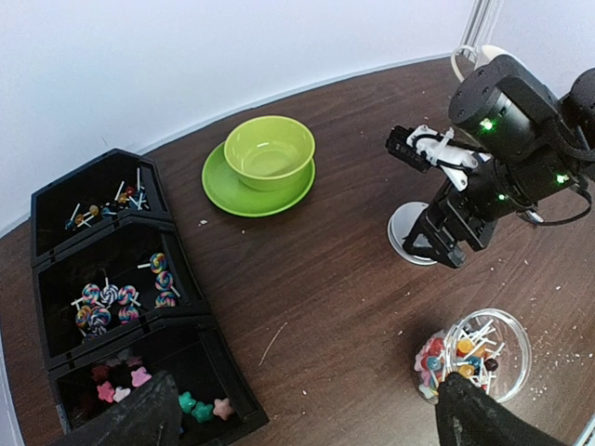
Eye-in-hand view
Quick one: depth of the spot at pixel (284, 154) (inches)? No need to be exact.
about 17 inches
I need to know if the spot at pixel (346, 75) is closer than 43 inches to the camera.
yes
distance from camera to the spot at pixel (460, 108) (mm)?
about 205 millimetres
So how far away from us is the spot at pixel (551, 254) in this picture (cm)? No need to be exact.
about 37 centimetres
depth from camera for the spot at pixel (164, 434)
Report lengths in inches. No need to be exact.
about 3 inches
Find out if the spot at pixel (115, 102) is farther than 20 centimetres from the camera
yes
